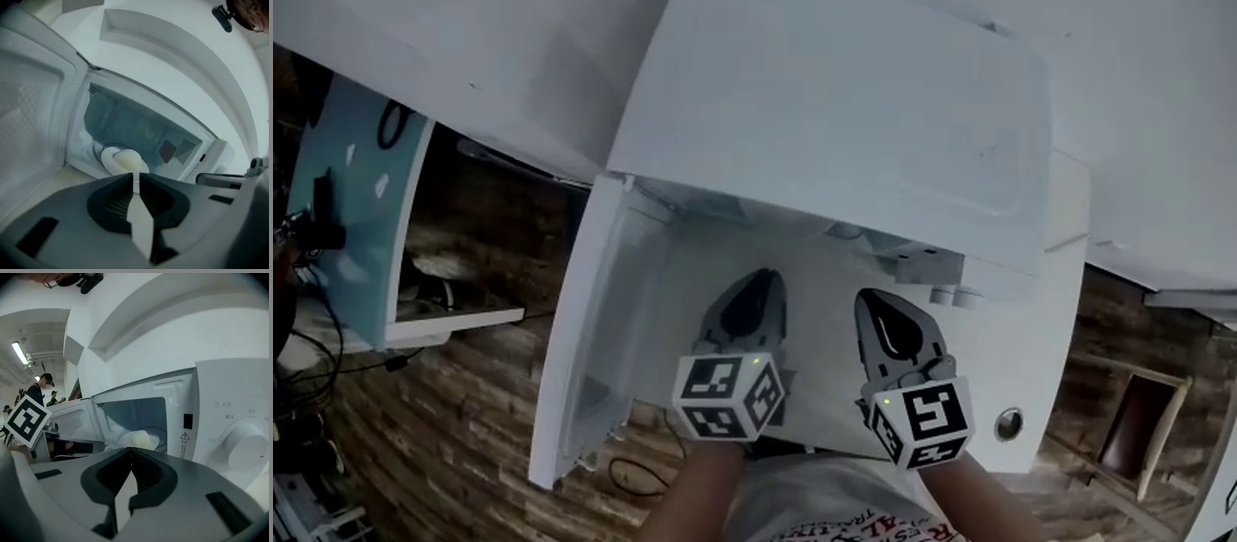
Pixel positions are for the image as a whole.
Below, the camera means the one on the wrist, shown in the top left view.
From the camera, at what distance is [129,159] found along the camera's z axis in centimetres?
21.7

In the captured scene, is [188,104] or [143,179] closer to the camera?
[143,179]

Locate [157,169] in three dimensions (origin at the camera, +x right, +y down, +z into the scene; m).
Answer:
(0.080, 0.124, 0.260)

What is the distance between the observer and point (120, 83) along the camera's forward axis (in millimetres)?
126

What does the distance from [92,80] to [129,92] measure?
0.250 feet

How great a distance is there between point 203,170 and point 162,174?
0.12 metres

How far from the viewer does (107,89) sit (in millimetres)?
135

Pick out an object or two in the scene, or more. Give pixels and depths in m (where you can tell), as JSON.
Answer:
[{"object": "open door", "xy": [19, 115]}, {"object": "white plate", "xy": [109, 157], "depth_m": 0.215}]

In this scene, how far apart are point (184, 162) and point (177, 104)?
0.485 ft

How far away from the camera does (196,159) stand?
16.2cm

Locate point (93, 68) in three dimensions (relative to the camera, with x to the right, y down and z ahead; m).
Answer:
(-0.080, -0.124, 0.116)

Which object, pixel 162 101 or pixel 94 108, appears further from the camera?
pixel 94 108

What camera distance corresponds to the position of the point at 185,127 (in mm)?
144

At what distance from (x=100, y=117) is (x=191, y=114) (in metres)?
0.32

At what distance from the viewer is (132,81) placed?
4.92 inches

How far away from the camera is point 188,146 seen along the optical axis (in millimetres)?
185

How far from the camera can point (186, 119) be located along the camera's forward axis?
139 mm

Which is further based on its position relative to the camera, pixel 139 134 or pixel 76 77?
pixel 139 134
